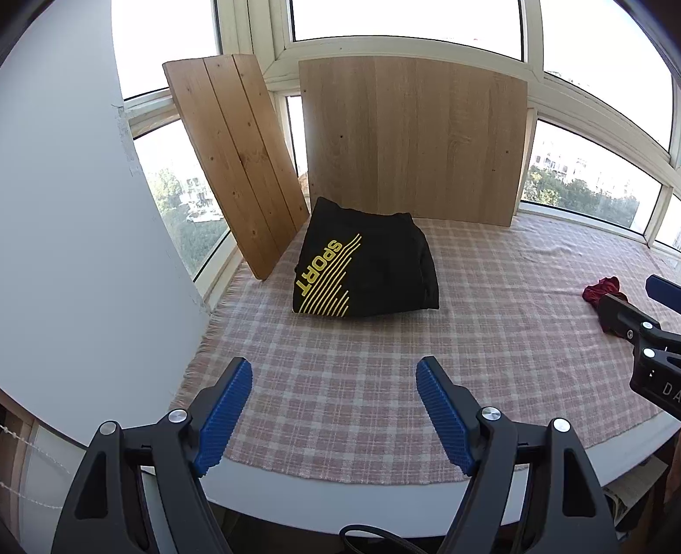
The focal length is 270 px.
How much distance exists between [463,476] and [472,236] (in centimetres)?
52.2

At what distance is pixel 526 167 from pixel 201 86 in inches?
31.23

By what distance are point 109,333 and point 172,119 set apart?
0.317 metres

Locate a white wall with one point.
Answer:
[55, 232]

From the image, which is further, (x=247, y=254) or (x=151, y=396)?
(x=247, y=254)

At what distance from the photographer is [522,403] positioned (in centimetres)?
29.9

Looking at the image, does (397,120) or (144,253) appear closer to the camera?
(144,253)

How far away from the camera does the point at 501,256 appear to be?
0.538 m

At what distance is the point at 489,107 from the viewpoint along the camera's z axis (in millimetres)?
463

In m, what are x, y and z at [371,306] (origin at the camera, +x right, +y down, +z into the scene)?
(0.047, 0.045, 0.410)

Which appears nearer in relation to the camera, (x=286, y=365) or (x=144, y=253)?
(x=144, y=253)

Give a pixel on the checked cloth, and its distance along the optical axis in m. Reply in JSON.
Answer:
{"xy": [360, 384], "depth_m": 0.354}

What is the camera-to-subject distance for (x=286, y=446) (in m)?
0.292

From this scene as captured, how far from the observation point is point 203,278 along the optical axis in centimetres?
49.5

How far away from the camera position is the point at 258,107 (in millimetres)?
452

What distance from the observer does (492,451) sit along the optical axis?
0.180ft

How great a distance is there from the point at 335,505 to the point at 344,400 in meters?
0.146

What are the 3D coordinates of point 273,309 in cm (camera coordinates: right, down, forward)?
(-11.8, 5.6, 46.4)

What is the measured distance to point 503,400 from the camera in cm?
30.8
